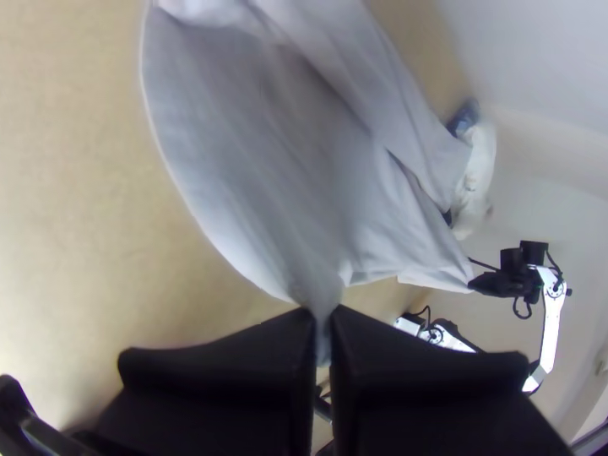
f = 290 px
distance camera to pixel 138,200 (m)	0.163
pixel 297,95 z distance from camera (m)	0.240
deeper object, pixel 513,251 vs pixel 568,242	pixel 568,242
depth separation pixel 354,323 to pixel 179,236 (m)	0.117
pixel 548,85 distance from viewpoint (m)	0.632
